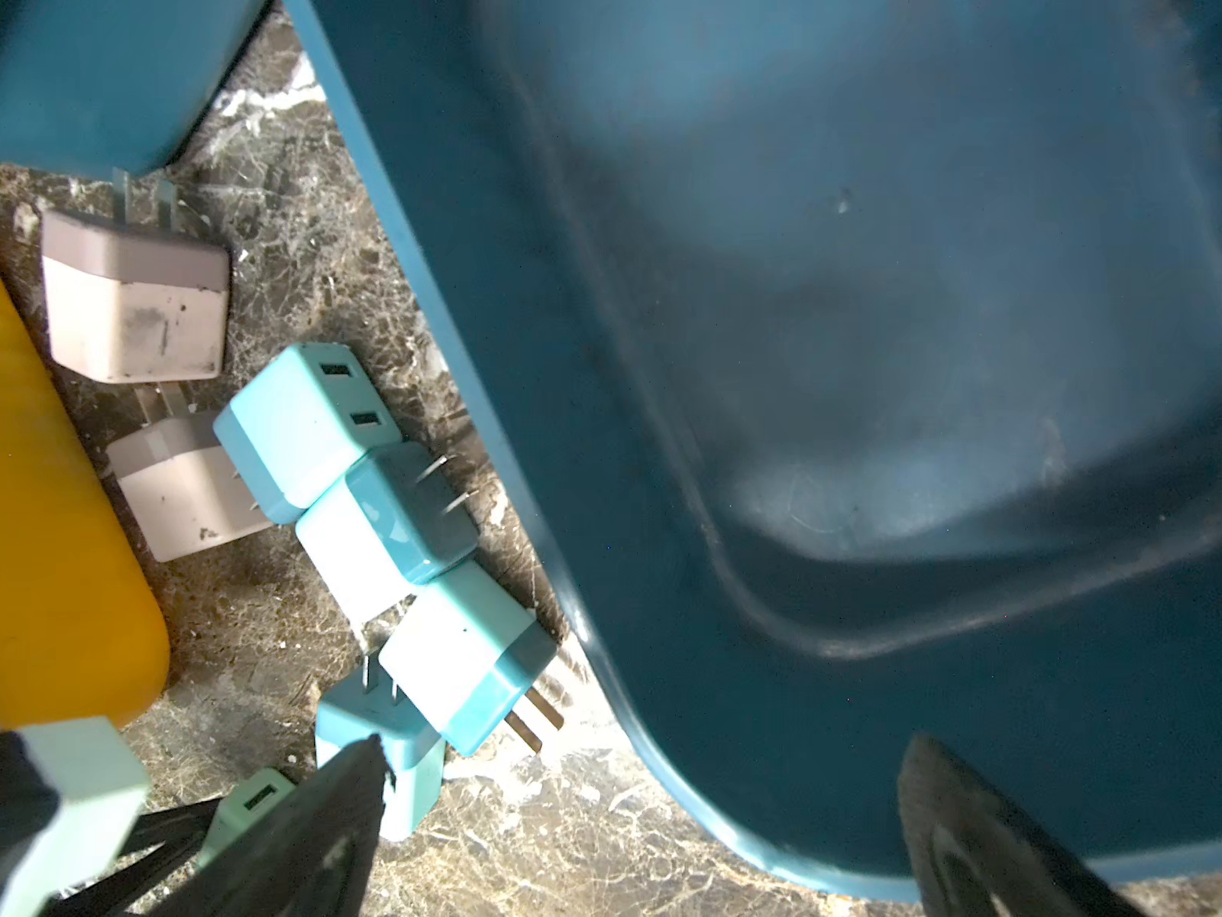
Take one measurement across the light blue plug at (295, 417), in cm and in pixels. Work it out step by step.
Real size: about 4.0 cm
Edges: (261, 371), (340, 475)
Size in the image = sqrt((340 - 261)^2 + (475 - 371)^2) = 131 px
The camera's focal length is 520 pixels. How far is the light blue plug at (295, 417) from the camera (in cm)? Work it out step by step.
Depth = focal length * real size / size in the image = 520 * 4.0 / 131 = 15.9 cm
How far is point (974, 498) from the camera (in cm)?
13.6
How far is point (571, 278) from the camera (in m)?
0.146
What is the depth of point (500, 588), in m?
0.177
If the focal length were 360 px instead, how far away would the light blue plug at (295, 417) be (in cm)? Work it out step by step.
Depth = focal length * real size / size in the image = 360 * 4.0 / 131 = 11.0 cm
